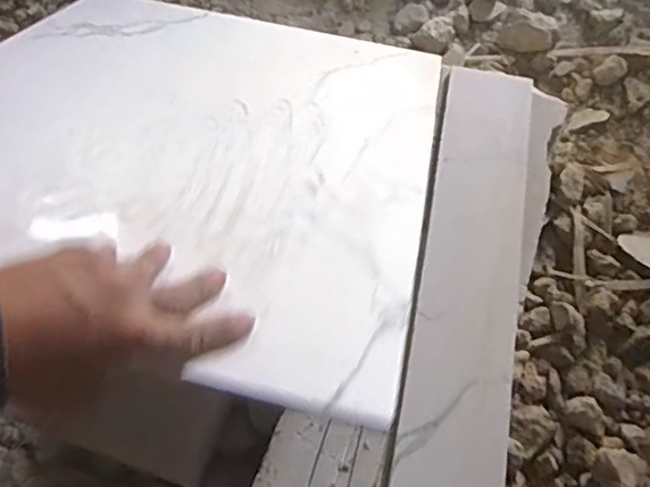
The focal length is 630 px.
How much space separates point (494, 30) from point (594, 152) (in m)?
0.256

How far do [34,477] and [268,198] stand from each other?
416mm

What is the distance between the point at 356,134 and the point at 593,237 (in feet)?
1.371

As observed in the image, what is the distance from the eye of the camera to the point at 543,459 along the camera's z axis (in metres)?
0.735

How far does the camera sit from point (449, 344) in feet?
2.174

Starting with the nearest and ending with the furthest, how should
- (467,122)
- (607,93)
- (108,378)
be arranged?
(108,378) → (467,122) → (607,93)

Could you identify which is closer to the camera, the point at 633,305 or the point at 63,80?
the point at 63,80

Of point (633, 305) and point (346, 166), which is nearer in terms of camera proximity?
point (346, 166)

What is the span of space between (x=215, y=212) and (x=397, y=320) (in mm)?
173

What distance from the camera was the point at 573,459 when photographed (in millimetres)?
734

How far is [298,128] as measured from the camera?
0.633m

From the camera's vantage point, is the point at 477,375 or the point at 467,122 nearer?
the point at 477,375

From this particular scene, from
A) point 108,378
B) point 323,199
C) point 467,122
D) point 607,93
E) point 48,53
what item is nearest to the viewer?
point 323,199

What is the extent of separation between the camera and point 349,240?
49.8cm

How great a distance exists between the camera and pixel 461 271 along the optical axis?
2.284ft

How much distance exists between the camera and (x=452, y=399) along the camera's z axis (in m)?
0.639

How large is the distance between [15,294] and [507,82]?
2.217 ft

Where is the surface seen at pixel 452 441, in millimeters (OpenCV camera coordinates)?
(123, 188, 620)

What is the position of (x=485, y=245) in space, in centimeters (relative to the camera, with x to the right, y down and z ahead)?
(17.9, 0.1, 70.6)

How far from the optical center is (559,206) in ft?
2.835

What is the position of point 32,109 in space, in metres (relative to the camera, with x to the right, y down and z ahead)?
(-0.276, -0.128, 0.592)

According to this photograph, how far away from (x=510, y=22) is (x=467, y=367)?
1.982 ft

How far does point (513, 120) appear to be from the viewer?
0.782 meters
